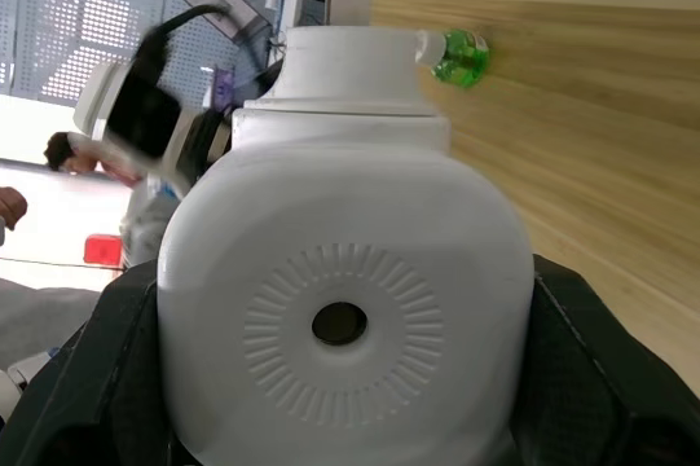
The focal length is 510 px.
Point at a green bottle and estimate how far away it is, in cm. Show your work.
Position in the image: (462, 64)
Opposite edges: (453, 83), (471, 33)
Apparent span = √((471 - 453)² + (83 - 33)²) = 53 px
Real span ≈ 4.1 cm
Distance = focal length × real span / apparent span = 510 × 4.1 / 53 = 39.5 cm
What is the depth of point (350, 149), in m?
0.072
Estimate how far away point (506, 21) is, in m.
0.397
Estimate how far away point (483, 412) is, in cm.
7.6
